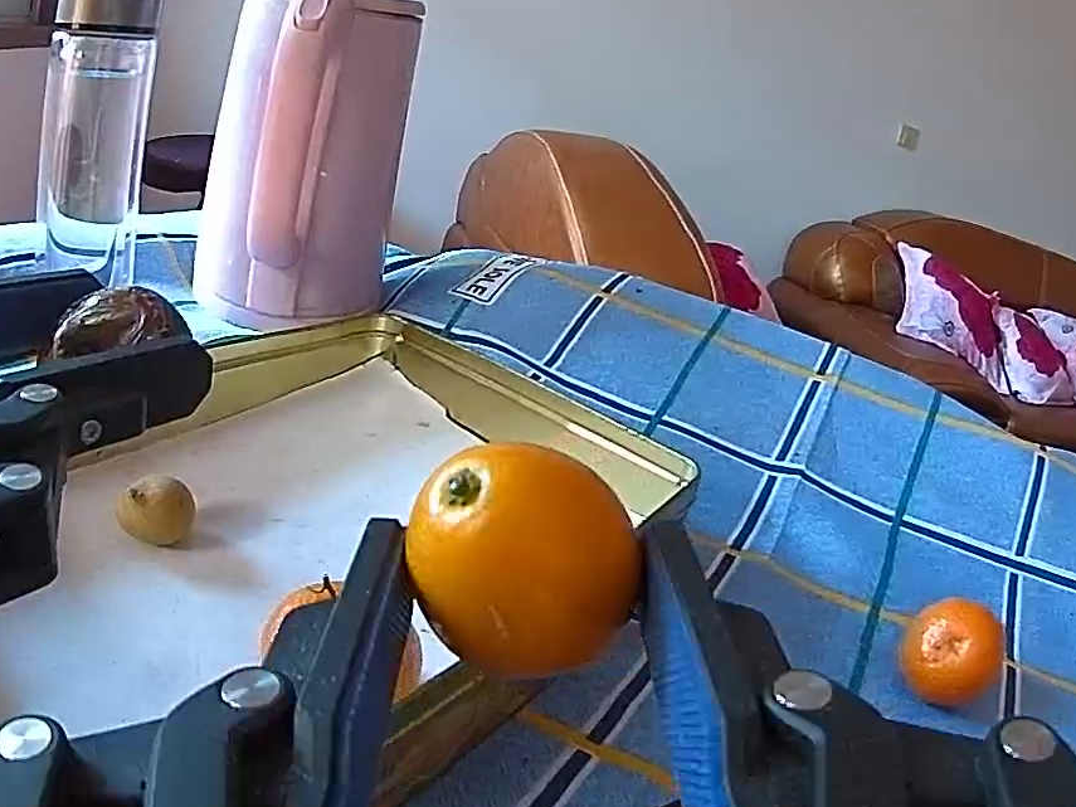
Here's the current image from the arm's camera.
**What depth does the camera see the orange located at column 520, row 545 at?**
98 millimeters

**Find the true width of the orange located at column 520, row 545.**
31 millimeters

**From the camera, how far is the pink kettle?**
400 millimeters

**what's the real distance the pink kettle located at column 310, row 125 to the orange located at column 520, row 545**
354 millimeters

